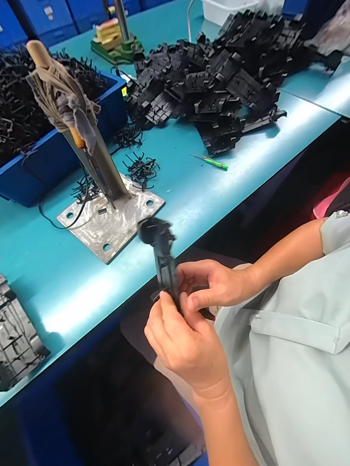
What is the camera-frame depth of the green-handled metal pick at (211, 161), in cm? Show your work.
Edge pixels: (191, 154), (227, 169)
Physical span parallel to the image plane: about 10.6 cm
Span in pixels = sqrt((227 - 191)^2 + (169 - 154)^2) = 39 px
Focal length: about 180 px
Distance = focal length * physical span / span in pixels = 180 * 10.6 / 39 = 48.9 cm
